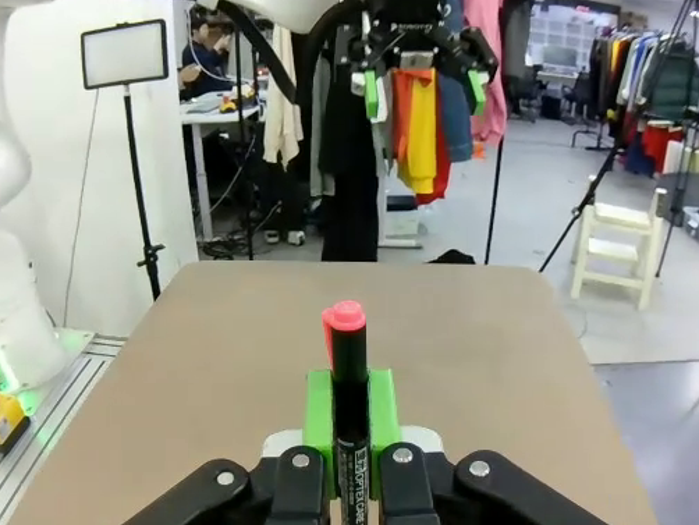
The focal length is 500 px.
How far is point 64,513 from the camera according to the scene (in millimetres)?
380

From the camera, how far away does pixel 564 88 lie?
5.65m

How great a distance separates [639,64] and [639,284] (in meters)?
2.78

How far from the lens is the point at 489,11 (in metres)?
1.65

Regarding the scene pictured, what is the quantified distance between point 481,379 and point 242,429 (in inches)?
10.75

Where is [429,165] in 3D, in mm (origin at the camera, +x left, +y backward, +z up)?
(-276, -1701, 335)

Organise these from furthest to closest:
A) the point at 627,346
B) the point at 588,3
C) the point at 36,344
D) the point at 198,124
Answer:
the point at 588,3 → the point at 198,124 → the point at 627,346 → the point at 36,344

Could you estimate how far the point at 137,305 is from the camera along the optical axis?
1611mm

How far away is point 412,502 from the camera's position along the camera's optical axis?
0.09m

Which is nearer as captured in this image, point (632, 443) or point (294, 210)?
point (632, 443)

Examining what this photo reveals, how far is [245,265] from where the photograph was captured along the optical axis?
0.83 m

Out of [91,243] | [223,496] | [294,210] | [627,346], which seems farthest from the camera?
[294,210]

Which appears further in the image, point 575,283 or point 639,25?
point 639,25

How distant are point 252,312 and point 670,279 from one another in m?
2.83

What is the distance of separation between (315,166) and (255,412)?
136.1 centimetres

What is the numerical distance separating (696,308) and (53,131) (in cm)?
307.6

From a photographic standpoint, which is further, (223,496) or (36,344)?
(36,344)

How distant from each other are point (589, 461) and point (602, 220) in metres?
2.26

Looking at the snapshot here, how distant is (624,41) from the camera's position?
4.28 meters

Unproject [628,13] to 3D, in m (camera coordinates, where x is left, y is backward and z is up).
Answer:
(-3.564, -5.186, 3.166)

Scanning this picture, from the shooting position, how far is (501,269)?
31.65 inches

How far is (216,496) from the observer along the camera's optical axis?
0.09 m

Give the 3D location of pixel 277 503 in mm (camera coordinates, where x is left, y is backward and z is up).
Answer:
(14, -93, -49)
